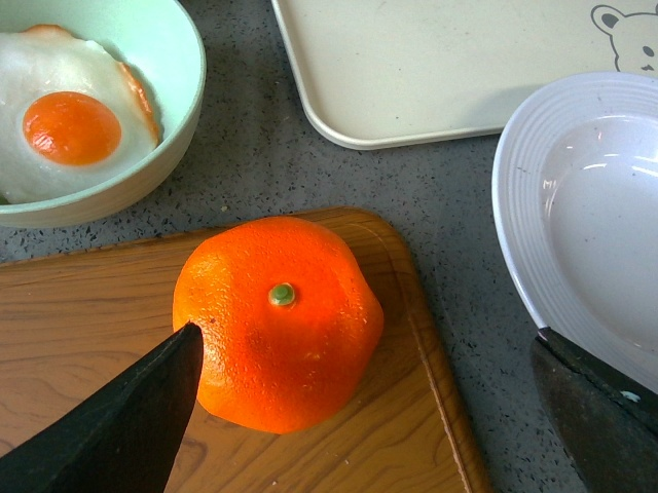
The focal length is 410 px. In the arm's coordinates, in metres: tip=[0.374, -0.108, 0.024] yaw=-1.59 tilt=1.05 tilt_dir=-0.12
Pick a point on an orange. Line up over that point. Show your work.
Orange: pixel (278, 295)
Going straight down, the gripper lands at: (343, 361)
Offset right in the image: about -0.021 m
Offset up in the image: about 0.016 m
Image right, in the arm's axes = (cos(yaw), sin(yaw)) = (cos(-1.59), sin(-1.59)) = (-0.019, -1.000)
Image up, in the arm's axes = (-sin(yaw), cos(yaw)) = (1.000, -0.019)
Move = offset right * image right + offset up * image up = -0.021 * (-0.019, -1.000) + 0.016 * (1.000, -0.019) = (0.016, 0.021) m
New position = tip + move = (0.374, -0.108) + (0.016, 0.021) = (0.390, -0.087) m
Length of the move = sqrt(0.016^2 + 0.021^2) = 0.026 m
Already lined up (within 0.02 m)? 0.026 >= 0.02, so no
